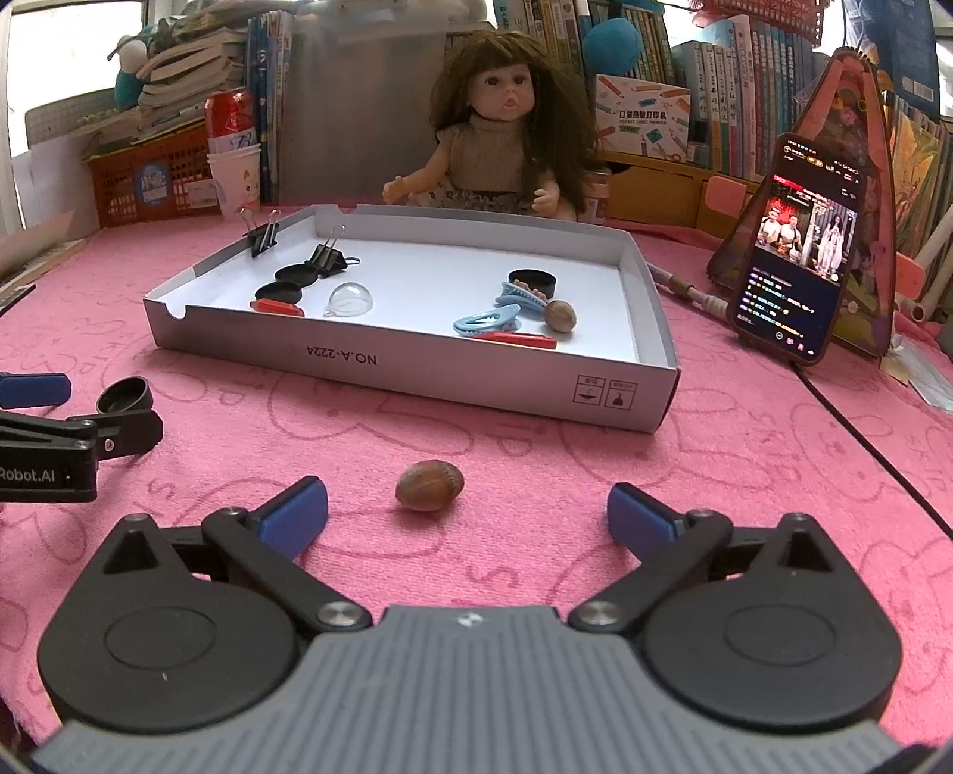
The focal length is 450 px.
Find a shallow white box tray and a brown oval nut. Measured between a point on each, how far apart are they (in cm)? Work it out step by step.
Shallow white box tray: at (432, 267), depth ≈ 34.2 cm
Brown oval nut: at (428, 484), depth ≈ 14.9 cm
Offset across the image ≈ 12.5 cm
Depth offset = 34.2 - 14.9 = 19.3 cm
Straight-line distance = √(offset across the image² + depth offset²) = √(12.5² + 19.3²) = 23.0 cm
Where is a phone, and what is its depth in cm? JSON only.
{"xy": [796, 267], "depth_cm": 23.9}
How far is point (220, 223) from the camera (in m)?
0.498
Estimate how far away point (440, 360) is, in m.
0.192
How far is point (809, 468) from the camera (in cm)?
17.0
